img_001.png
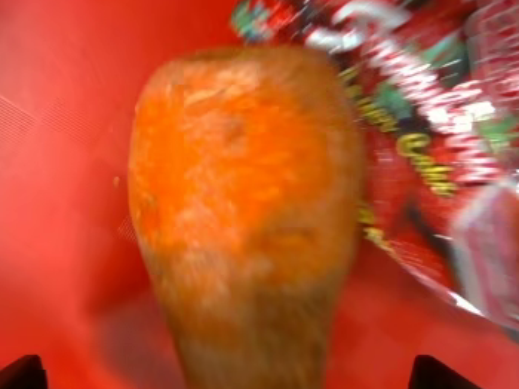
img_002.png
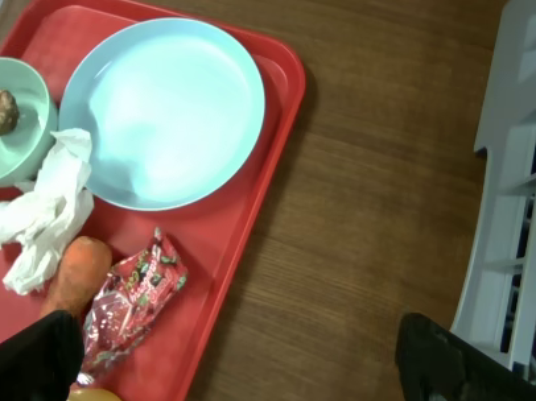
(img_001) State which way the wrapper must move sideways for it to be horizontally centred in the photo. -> Left
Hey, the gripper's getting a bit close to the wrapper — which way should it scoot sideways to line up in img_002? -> Left
